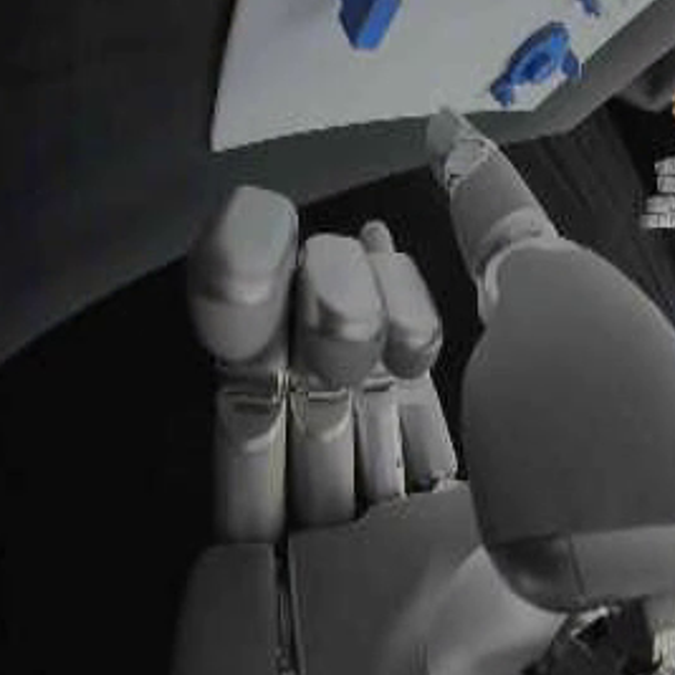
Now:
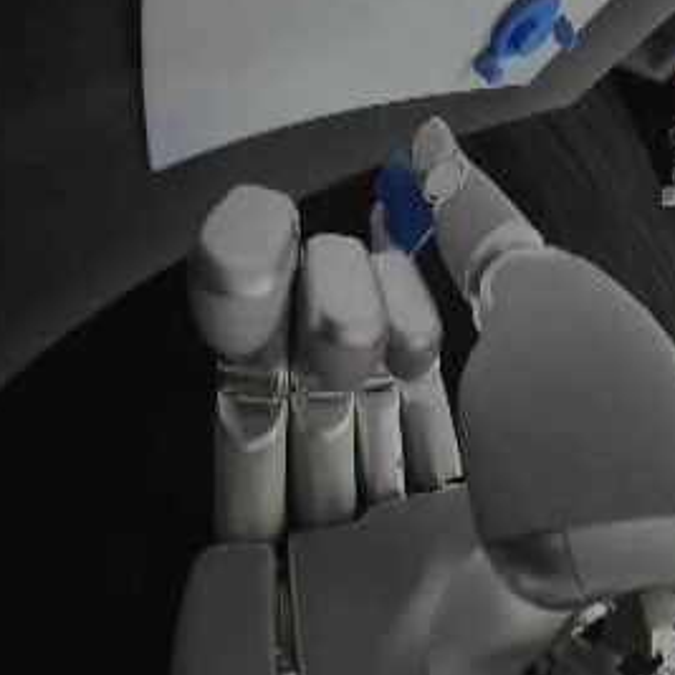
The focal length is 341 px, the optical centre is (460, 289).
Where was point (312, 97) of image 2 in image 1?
[354, 104]
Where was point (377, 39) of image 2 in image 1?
[415, 60]
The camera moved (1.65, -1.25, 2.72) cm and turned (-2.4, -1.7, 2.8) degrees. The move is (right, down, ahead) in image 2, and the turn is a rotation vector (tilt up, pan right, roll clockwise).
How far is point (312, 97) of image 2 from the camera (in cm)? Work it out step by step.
In image 1: (354, 104)
Lens distortion: too large to triangulate
Depth ≈ 16.6 cm
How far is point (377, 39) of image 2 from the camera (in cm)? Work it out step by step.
In image 1: (415, 60)
Lens distortion: too large to triangulate
Depth ≈ 16.1 cm
